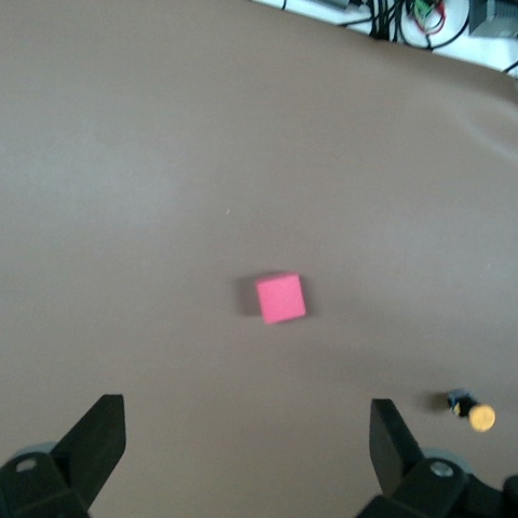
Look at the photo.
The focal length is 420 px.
Find: distance between gripper tips and the red foam cube seen at [282, 299]. Tell me briefly.
I estimate 430 mm.
